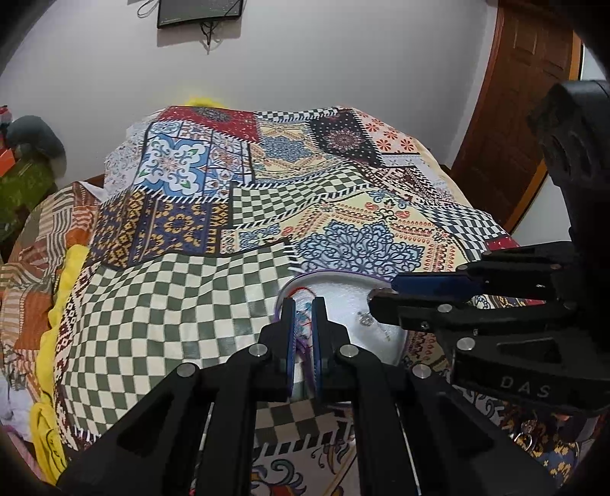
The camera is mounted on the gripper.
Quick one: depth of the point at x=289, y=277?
~0.200 m
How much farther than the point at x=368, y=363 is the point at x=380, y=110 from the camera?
~1.246 m
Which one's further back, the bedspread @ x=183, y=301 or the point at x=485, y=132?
the point at x=485, y=132
